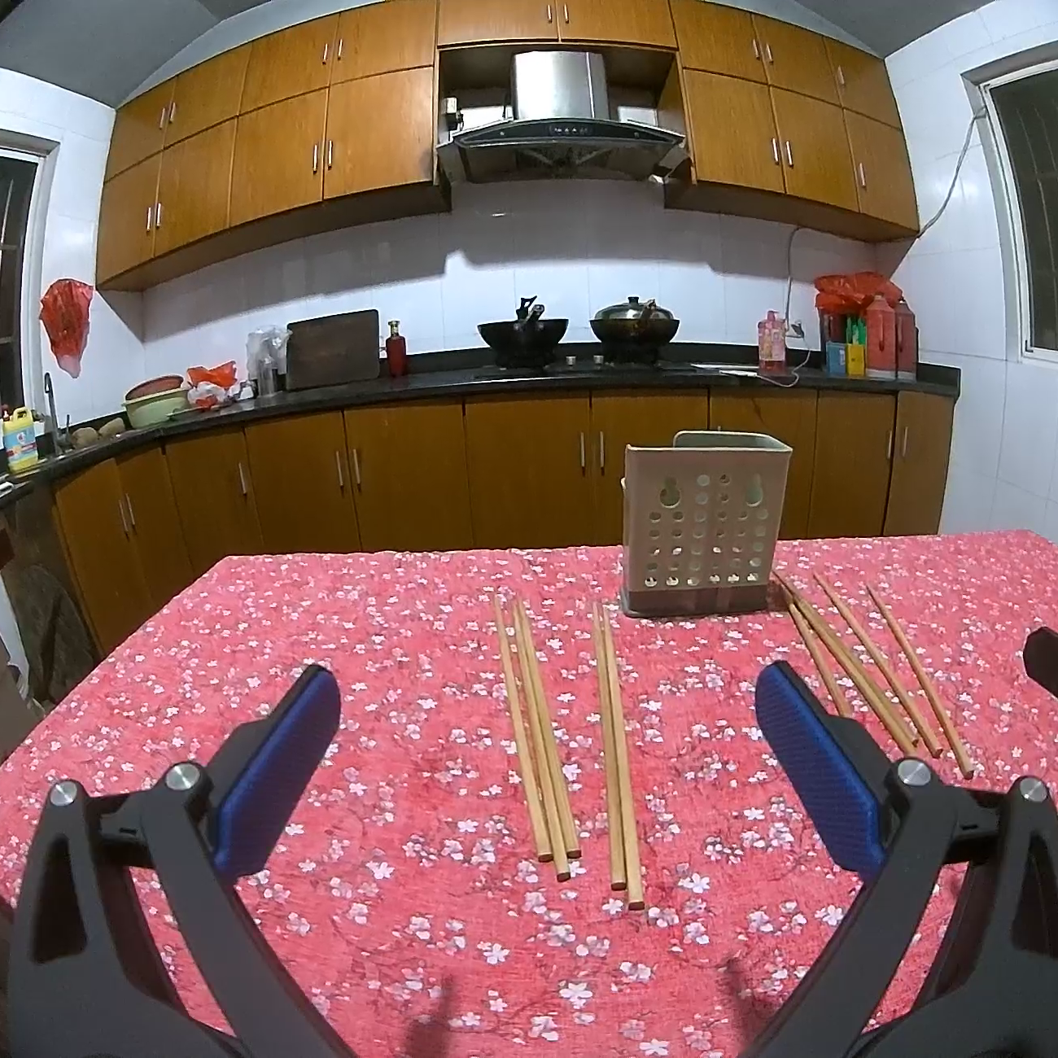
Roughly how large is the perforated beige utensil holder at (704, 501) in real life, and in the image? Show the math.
Physical span ~ 15.6 cm
Edges: (706, 613), (707, 431)
Apparent span = sqrt((707 - 706)**2 + (613 - 431)**2) = 182 px
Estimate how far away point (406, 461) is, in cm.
147.6
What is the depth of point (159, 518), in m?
1.347
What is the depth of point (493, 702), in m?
0.311
